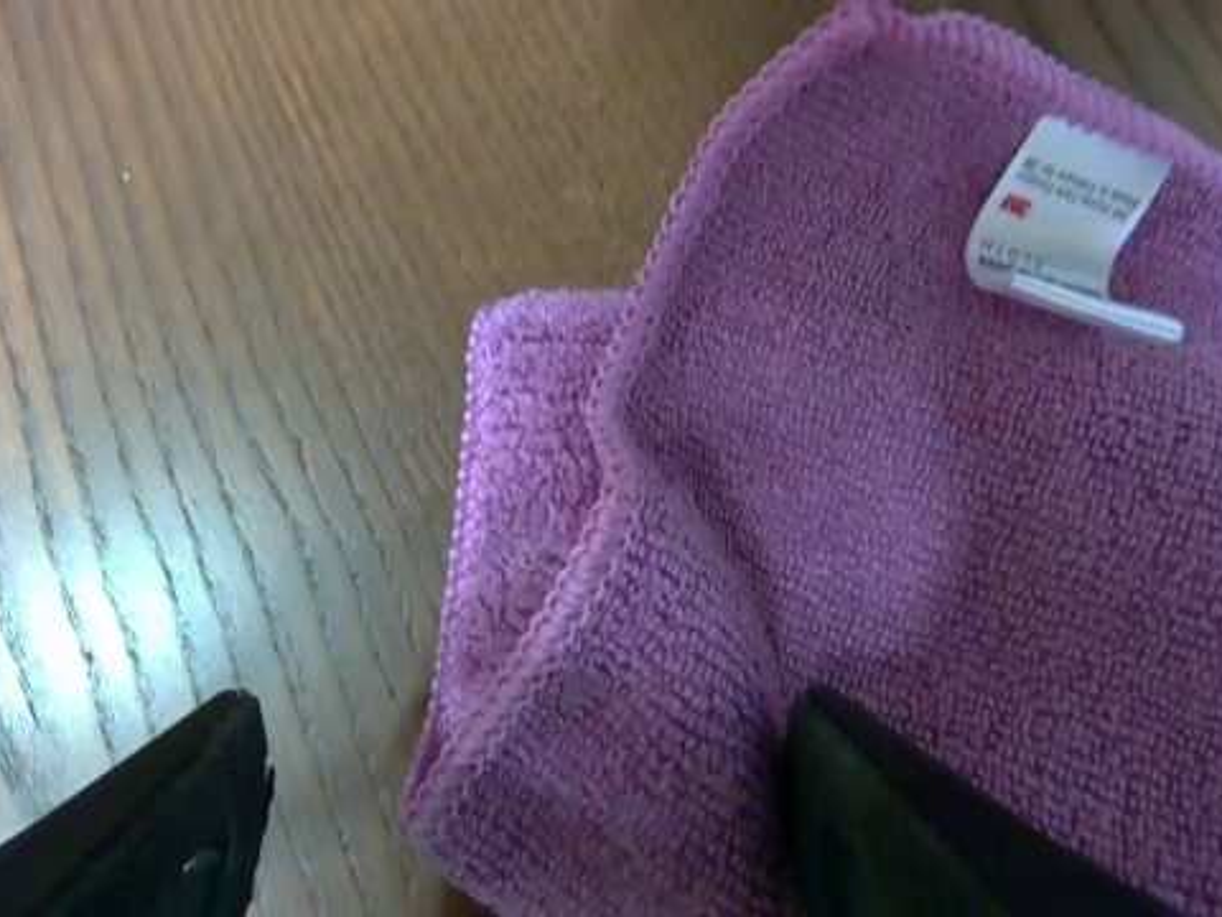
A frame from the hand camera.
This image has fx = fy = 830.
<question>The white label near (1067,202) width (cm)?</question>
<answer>1.9</answer>
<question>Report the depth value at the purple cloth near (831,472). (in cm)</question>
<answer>10.9</answer>
